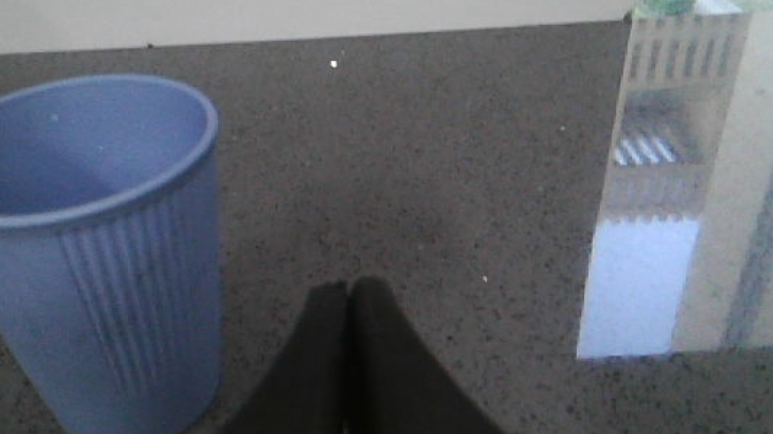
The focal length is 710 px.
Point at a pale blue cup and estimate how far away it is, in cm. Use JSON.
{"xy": [80, 246], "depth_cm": 17.5}
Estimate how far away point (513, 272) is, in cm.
30.3
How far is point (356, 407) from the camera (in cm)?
9.5
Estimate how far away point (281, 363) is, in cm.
8.7
